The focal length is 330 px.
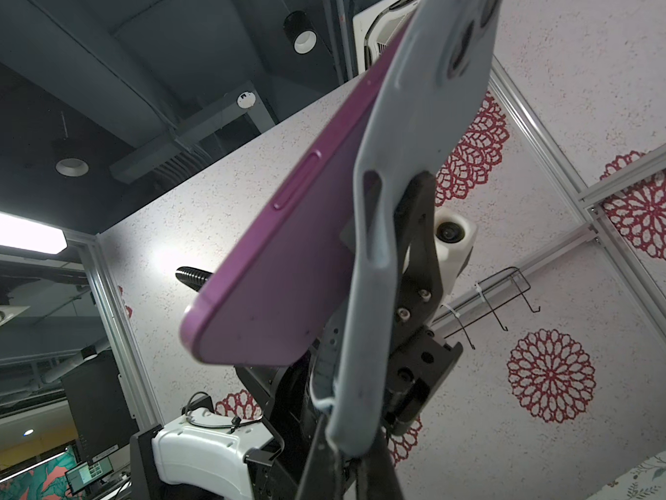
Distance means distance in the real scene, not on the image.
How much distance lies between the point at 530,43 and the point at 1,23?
7.633 feet

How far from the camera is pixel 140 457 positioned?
15.13 inches

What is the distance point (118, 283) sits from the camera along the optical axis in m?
0.831

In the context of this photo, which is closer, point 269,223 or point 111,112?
point 269,223

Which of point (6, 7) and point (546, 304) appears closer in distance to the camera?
point (546, 304)

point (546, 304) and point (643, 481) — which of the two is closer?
point (643, 481)

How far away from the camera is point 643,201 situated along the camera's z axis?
54.8 cm

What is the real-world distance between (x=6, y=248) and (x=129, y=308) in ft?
0.814

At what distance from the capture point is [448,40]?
92 millimetres

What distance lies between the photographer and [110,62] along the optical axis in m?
2.149

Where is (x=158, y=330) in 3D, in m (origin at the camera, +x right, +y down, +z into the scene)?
(-0.403, 0.174, 0.792)

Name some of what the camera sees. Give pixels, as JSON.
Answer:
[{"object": "grey-blue phone case", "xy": [398, 163]}]

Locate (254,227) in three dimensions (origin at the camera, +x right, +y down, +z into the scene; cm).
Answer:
(-1.9, -0.5, 8.4)

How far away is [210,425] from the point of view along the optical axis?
366mm

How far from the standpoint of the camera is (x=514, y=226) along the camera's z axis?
27.39 inches

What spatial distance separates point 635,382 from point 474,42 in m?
0.814

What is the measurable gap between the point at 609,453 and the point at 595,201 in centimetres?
45.8

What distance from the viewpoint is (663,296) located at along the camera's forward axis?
1.970 feet
